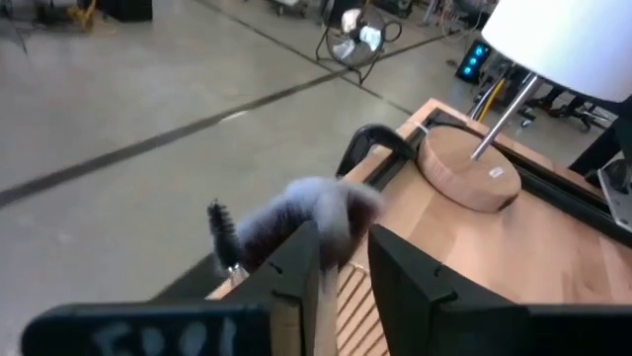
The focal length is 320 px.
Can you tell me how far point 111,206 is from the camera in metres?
1.238

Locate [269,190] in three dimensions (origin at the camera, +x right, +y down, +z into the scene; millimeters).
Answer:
(-238, 44, 1535)

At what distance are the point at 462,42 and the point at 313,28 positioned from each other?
9.118 ft

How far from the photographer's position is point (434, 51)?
427.5 centimetres

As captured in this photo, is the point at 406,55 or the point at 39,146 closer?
the point at 39,146

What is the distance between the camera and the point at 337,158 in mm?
1883

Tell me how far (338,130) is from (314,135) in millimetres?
209

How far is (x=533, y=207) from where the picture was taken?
17.37 inches

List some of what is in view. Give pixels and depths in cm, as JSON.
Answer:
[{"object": "black clamp", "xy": [370, 143], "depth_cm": 41.2}]

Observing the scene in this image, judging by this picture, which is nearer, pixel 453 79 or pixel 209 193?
pixel 209 193

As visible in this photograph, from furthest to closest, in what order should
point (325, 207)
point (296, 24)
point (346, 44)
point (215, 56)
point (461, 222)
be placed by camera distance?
point (296, 24)
point (346, 44)
point (215, 56)
point (461, 222)
point (325, 207)

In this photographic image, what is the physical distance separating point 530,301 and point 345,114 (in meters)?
2.092

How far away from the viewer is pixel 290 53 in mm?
2834

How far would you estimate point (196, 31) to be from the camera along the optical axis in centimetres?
264.5

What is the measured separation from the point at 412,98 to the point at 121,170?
7.805ft

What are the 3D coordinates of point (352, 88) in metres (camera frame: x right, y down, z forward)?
(0.278, -0.773, 2.673)

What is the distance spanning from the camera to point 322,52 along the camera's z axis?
121.10 inches

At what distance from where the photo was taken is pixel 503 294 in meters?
0.303
